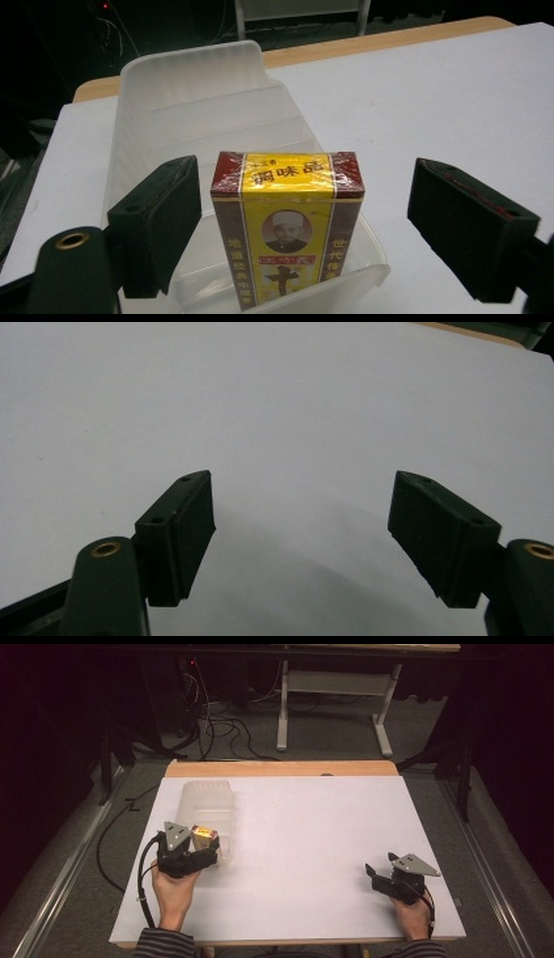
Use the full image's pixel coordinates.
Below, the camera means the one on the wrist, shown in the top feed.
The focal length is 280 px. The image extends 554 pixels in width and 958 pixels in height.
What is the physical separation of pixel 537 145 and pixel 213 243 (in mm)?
343

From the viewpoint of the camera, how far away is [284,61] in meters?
0.459

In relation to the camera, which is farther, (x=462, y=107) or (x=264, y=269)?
(x=462, y=107)

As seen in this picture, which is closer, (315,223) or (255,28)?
(315,223)

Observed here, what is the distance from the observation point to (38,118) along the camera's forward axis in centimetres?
113.5

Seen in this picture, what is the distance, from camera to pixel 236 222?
11.8 cm

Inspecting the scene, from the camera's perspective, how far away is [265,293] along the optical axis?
0.510 ft

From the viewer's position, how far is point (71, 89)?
44.09 inches

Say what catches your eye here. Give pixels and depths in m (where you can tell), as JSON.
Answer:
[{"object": "upright yellow box", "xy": [288, 223], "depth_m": 0.119}, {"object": "clear tray", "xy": [196, 85]}]

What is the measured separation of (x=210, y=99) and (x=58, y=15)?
3.837ft

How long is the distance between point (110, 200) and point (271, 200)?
3.64 inches

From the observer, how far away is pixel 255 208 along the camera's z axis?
113 mm

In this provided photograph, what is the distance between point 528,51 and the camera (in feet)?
1.435

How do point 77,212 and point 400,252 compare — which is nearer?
point 400,252

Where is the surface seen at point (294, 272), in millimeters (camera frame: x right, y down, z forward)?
(9, 58, 143)

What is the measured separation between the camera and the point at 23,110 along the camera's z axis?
1086 mm

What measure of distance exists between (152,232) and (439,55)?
1.612 ft

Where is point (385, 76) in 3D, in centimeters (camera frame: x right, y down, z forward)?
(14.9, -11.2, 39.3)
